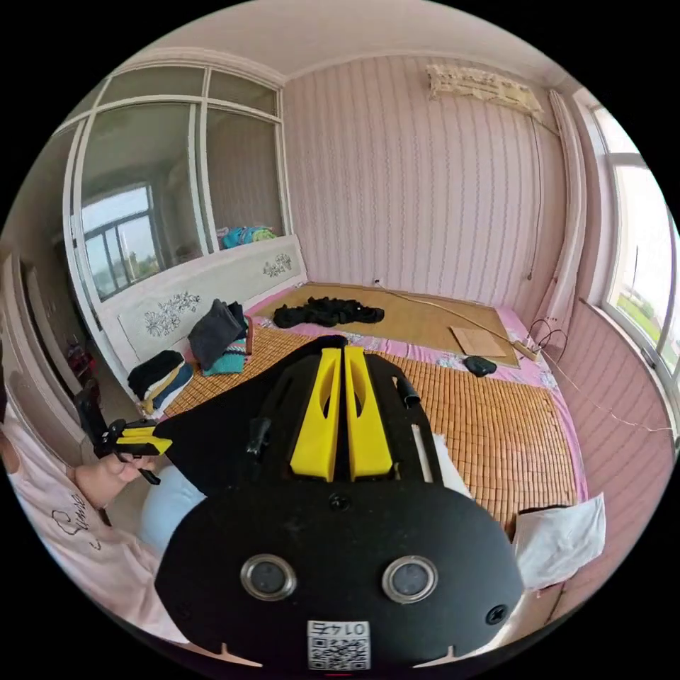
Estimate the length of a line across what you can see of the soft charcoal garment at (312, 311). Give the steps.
Real size ≈ 70.5 cm
Opposite edges: (274, 312), (383, 311)
Size in the image = √((383 - 274)² + (312 - 311)²) = 109 px
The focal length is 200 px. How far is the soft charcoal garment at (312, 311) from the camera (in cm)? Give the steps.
Depth = focal length · real size / size in the image = 200 · 70.5 / 109 = 129.4 cm
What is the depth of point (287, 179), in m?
1.349
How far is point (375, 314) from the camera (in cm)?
118.8
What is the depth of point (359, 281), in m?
1.750
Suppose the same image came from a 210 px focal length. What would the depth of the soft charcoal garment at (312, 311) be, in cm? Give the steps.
Depth = focal length · real size / size in the image = 210 · 70.5 / 109 = 135.8 cm
